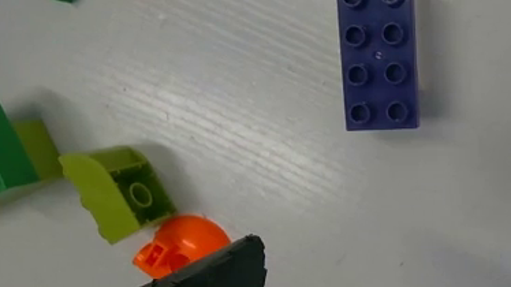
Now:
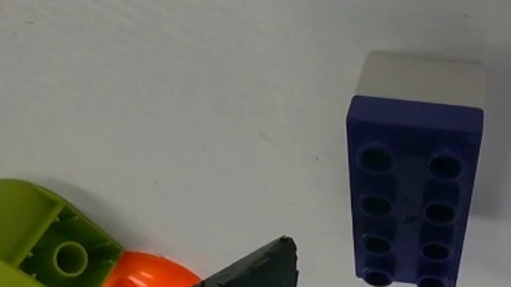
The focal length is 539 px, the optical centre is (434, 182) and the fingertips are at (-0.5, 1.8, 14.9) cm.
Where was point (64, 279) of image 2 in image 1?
[135, 203]
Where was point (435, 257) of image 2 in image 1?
[395, 79]
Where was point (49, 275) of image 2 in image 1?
[127, 194]
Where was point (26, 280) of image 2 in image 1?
[112, 185]
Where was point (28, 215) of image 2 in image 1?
[122, 156]
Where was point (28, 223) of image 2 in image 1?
[122, 158]
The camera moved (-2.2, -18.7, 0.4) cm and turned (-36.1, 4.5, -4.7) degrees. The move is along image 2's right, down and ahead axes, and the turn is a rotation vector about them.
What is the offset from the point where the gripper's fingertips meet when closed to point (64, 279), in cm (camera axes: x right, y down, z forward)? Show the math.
In image 1: (135, 203)
Lens distortion: small
Without the rotation = (135, 203) rotated by (36.1, -4.5, 4.7) degrees = (13, -228)
Disparity in y = -228 - 279 = -507 px
Pixels from centre = -228 - 182 = -410 px
Depth = (focal length * move down - pixels from centre * move ahead) / disparity = (539 * (-18.7) - (-410) * 0.4) / (-507) = (-10079.3 - (-164)) / (-507) = -9915.3 / (-507) = 19.6 cm
Right of the camera ≈ -13.6 cm
Down from the camera ≈ 3.6 cm
Offset = (right, down, depth) - fingertips = (-13.6, 3.6, 19.6) - (-0.5, 1.8, 14.9) = (-13.1, 1.8, 4.7) cm
Between the fingers? no
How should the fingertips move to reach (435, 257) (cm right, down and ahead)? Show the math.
In image 1: (395, 79)
Lens distortion: small
Without the rotation = (395, 79) rotated by (36.1, -4.5, 4.7) degrees = (355, -406)
Disparity in y = -406 - 257 = -663 px
Pixels from centre = -406 - 182 = -588 px
Depth = (focal length * move down - pixels from centre * move ahead) / disparity = (539 * (-18.7) - (-588) * 0.4) / (-663) = (-10079.3 - (-235.2)) / (-663) = -9844.1 / (-663) = 14.8 cm
Right of the camera = (x - centre x) * depth / focal length = (435 - 434) * 14.8 / 539 = 0.0 cm
Down from the camera = (y - centre y) * depth / focal length = (257 - 182) * 14.8 / 539 = 2.1 cm
Offset = (right, down, depth) - fingertips = (0.0, 2.1, 14.8) - (-0.5, 1.8, 14.9) = (0.5, 0.3, -0.1) cm
Between the fingers? yes
